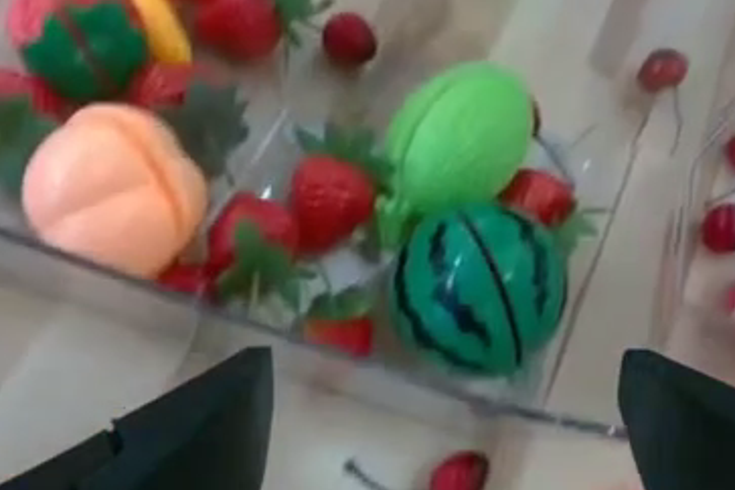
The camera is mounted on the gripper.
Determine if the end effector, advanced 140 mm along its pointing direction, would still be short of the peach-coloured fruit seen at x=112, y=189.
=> No.
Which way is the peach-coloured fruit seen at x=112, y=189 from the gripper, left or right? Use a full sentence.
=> With respect to the fingers, the peach-coloured fruit seen at x=112, y=189 is located on the left.
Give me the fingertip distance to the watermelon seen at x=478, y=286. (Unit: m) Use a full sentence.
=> The separation between the fingertips and the watermelon seen at x=478, y=286 measures 0.10 m.
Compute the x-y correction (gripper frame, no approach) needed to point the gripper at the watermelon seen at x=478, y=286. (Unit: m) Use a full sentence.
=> Aligning the claw with the watermelon seen at x=478, y=286 in the gripper frame takes 0.02 m right and 0.02 m down.
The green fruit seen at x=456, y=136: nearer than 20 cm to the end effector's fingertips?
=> Yes.
